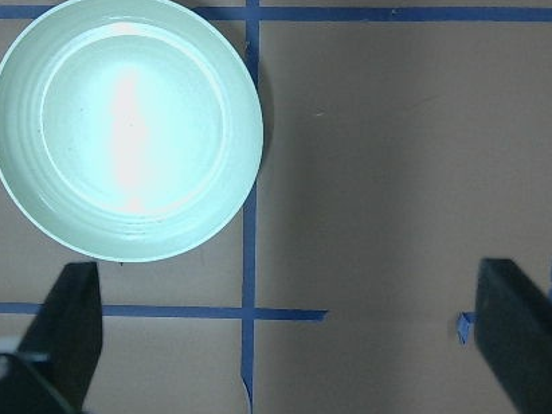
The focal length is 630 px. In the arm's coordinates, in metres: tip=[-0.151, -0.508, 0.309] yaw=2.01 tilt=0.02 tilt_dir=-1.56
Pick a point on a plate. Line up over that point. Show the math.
Plate: pixel (125, 125)
Spot straight below the gripper: (275, 94)
Error right in the image ≈ -0.111 m
Error up in the image ≈ -0.022 m
Image right, in the arm's axes = (cos(yaw), sin(yaw)) = (cos(2.01), sin(2.01)) = (-0.425, 0.905)
Image up, in the arm's axes = (-sin(yaw), cos(yaw)) = (-0.905, -0.425)
Move = error right · image right + error up · image up = -0.111 · (-0.425, 0.905) + (-0.022) · (-0.905, -0.425) = (0.067, -0.091) m
Goal = tip + move = (-0.151, -0.508) + (0.067, -0.091) = (-0.084, -0.599) m
Distance to move = √(0.067² + (-0.091)²) = 0.113 m
Already lined up (within 0.02 m)? 0.113 ≥ 0.02, so no
